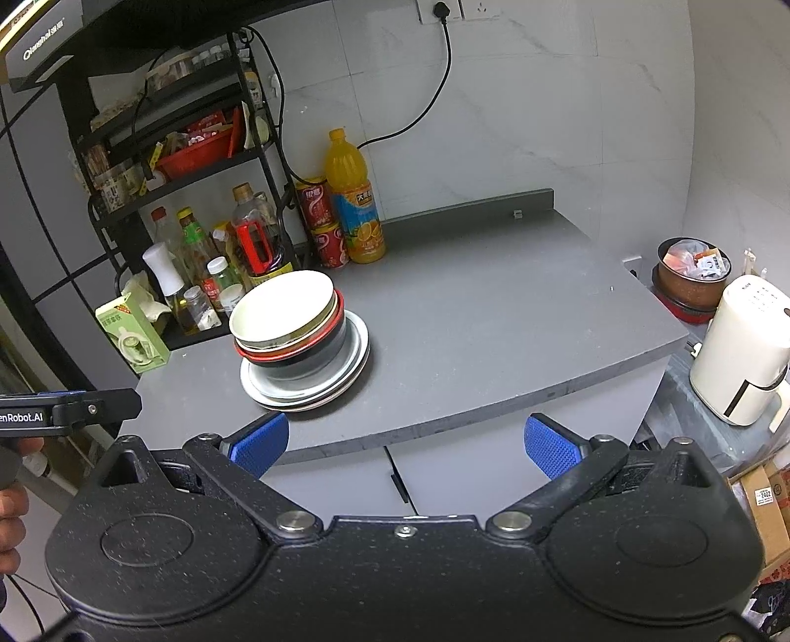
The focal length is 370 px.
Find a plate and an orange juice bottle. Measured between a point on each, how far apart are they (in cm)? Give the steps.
Plate: at (286, 393), depth ≈ 44.6 cm
Orange juice bottle: at (346, 170), depth ≈ 61.1 cm
Difference across the image ≈ 37.0 cm
Depth difference = 61.1 - 44.6 = 16.5 cm
Total distance = √(difference across the image² + depth difference²) = √(37.0² + 16.5²) = 40.5 cm
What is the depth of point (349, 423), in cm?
44.1
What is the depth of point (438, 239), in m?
0.760
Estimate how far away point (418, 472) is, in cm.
51.2
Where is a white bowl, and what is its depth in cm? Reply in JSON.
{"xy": [284, 306], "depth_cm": 46.6}
